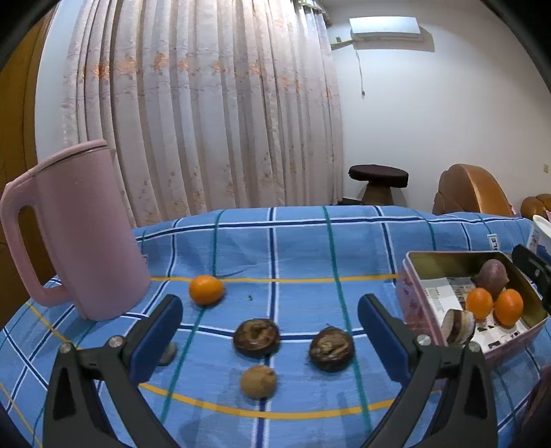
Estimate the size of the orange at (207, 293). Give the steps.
Physical size ≈ 3.6 cm
Endpoints: (203, 275), (210, 306)
Size in the image = √((210 − 203)² + (306 − 275)²) = 32 px
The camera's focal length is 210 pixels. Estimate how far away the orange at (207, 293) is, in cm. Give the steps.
Distance from the camera = focal length × physical size ÷ size in the image = 210 × 3.6 ÷ 32 = 23.6 cm
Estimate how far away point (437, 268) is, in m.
0.21
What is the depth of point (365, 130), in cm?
200.1
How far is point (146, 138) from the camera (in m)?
0.72
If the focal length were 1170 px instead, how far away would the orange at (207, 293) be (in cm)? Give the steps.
Distance from the camera = focal length × physical size ÷ size in the image = 1170 × 3.6 ÷ 32 = 131.6 cm
